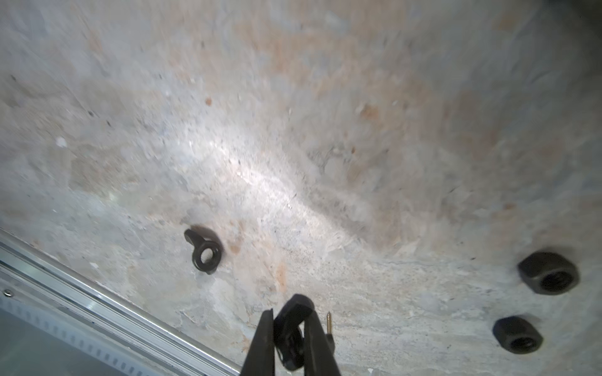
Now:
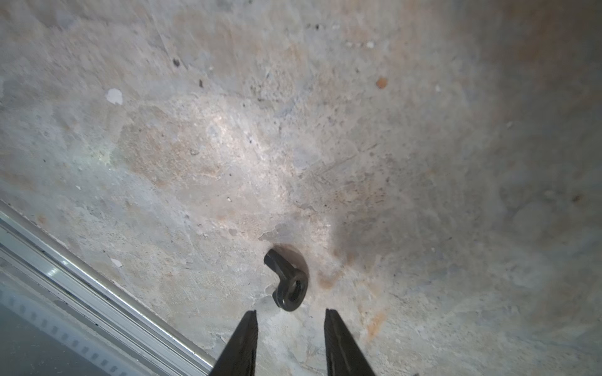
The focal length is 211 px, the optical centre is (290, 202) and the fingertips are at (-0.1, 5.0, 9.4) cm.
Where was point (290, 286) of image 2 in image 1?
[203, 253]
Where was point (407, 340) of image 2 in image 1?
[308, 284]
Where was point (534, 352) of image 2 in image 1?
[394, 273]
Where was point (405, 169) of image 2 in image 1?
[246, 153]
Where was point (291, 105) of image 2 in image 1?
[164, 126]
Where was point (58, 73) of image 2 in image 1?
[24, 134]
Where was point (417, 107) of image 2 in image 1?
[234, 112]
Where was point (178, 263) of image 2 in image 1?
[134, 255]
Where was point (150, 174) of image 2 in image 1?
[96, 191]
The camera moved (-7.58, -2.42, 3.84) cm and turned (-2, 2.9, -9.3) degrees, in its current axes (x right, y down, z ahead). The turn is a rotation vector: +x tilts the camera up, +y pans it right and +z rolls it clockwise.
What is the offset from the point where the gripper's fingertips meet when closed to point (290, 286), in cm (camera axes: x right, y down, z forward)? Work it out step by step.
Same point in image 1: (203, 253)
Lens distortion: small
Corrected for the turn = (203, 253) rotated by (2, -2.9, 9.3) degrees = (184, 231)
Shift in x = 184 - 290 = -106 px
Pixels from centre = 184 - 290 = -106 px
Depth = (focal length * move right - pixels from centre * move ahead) / shift = (211 * (-7.58) - (-106) * 3.84) / (-106) = (-1599.38 - (-407.04)) / (-106) = -1192.34 / (-106) = 11.2 cm
Right of the camera: about 0.0 cm
Down from the camera: about 4.1 cm
From the fingertips = (right, down, depth) - fingertips = (0.0, 4.1, 11.2) - (-0.1, 5.0, 9.4) = (0.1, -0.9, 1.8) cm
If I closed now, would that point be between the fingertips? no
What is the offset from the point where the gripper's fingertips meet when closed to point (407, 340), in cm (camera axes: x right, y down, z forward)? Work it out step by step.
Same point in image 1: (308, 284)
Lens distortion: small
Corrected for the turn = (308, 284) rotated by (2, -2.9, 9.3) degrees = (284, 276)
Shift in x = 284 - 407 = -123 px
Pixels from centre = 284 - 290 = -6 px
Depth = (focal length * move right - pixels from centre * move ahead) / shift = (211 * (-7.58) - (-6) * 3.84) / (-123) = (-1599.38 - (-23.04)) / (-123) = -1576.34 / (-123) = 12.8 cm
Right of the camera: about 7.1 cm
Down from the camera: about 7.8 cm
From the fingertips = (right, down, depth) - fingertips = (7.1, 7.8, 12.8) - (-0.1, 5.0, 9.4) = (7.2, 2.8, 3.4) cm
If I closed now, would that point be between the fingertips? no
